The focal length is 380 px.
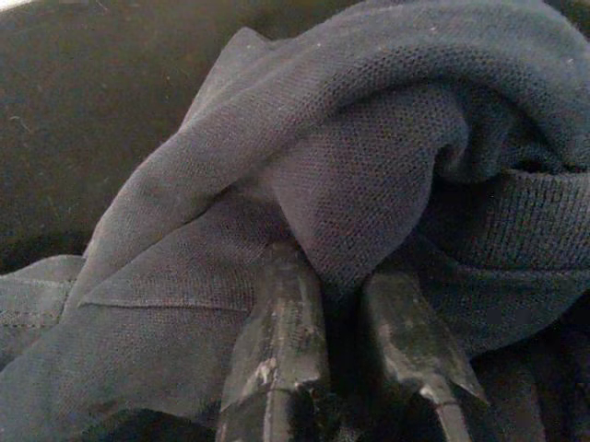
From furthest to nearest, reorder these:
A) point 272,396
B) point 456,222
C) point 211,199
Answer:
point 211,199 → point 456,222 → point 272,396

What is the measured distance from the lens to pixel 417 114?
0.205 ft

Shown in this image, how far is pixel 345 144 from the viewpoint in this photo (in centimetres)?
6.7

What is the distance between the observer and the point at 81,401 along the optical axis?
0.099m

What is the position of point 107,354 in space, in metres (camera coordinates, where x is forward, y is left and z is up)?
(0.100, 0.051, -0.036)

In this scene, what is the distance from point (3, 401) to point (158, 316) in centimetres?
5.1

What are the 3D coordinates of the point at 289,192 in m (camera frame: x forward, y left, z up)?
(0.079, 0.002, 0.006)

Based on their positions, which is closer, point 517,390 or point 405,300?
point 405,300

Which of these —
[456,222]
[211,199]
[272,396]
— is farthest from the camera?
[211,199]

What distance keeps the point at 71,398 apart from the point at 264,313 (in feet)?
0.239

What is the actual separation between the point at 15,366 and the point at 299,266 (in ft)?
0.313

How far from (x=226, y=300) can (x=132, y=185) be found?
0.148 ft

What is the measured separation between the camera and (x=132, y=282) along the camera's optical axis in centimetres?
10.4

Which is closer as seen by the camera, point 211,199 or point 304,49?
point 304,49

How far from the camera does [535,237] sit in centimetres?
7.1

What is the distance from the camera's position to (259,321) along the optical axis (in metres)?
0.063

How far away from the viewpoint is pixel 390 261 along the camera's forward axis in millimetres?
75

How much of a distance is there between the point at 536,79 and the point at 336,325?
0.186 feet

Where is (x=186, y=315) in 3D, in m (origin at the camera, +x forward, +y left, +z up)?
(0.099, 0.030, -0.025)

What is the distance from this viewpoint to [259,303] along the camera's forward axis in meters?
0.069

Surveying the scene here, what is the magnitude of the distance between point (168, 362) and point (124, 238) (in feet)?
0.124

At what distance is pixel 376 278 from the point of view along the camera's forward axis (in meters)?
0.071

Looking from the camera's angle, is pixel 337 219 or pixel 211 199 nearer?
pixel 337 219
